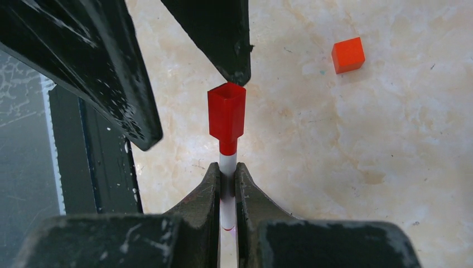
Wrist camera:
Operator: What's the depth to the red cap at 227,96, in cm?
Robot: 9.9 cm
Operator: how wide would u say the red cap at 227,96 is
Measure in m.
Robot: 0.015 m
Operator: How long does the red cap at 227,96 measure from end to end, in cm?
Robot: 3.5 cm
